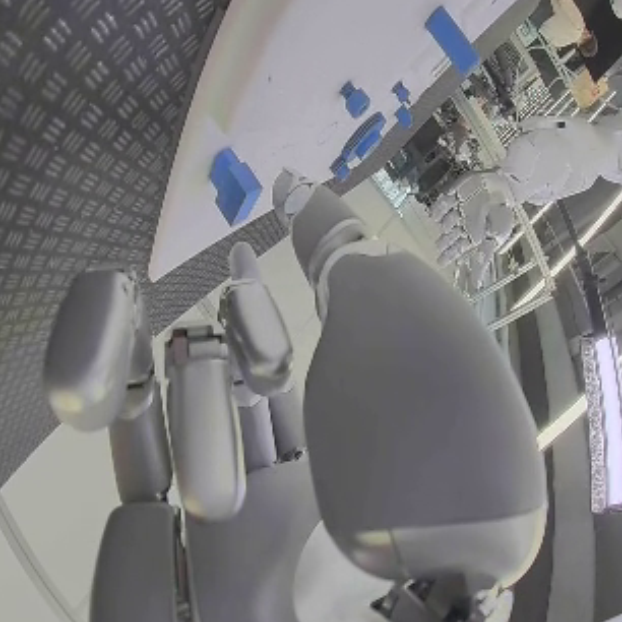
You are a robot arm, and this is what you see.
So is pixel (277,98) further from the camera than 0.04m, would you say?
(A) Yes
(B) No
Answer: (A) Yes
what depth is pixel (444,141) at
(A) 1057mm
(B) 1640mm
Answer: (B) 1640mm
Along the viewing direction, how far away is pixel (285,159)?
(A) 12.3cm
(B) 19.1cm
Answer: (B) 19.1cm
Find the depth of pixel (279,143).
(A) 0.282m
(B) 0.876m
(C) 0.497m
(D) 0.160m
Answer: (D) 0.160m
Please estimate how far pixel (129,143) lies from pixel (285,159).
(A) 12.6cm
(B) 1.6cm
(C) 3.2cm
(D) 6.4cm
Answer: (A) 12.6cm
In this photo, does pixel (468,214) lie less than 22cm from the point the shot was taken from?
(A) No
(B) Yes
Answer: (A) No
